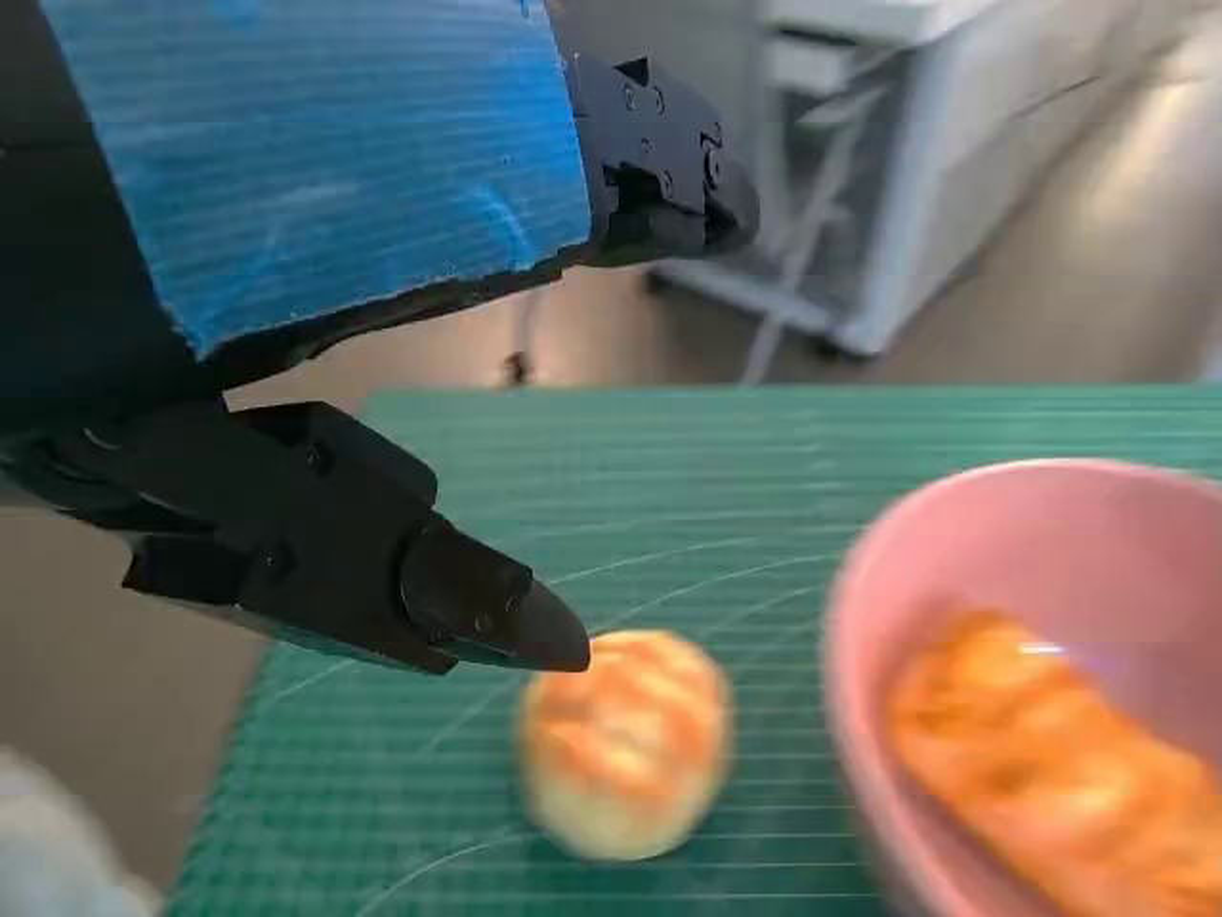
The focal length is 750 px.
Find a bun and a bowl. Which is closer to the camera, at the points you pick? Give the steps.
Bun: pixel (625, 742), depth ≈ 23.6 cm
Bowl: pixel (993, 575), depth ≈ 27.4 cm
Depths: 23.6 < 27.4
Closer to the camera: bun
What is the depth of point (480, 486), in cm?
39.6
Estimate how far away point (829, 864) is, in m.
0.259
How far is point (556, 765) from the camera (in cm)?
23.4
